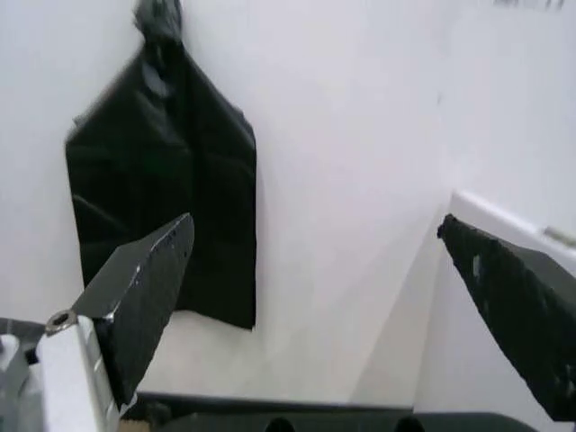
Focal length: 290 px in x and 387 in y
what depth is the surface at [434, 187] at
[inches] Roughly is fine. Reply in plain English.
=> Judging by eye, the surface at [434, 187] is 20 in from the camera.
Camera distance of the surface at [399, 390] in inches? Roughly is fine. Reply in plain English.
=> The range from the camera to the surface at [399, 390] is 23 in.
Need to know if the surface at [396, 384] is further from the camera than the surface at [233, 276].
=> yes
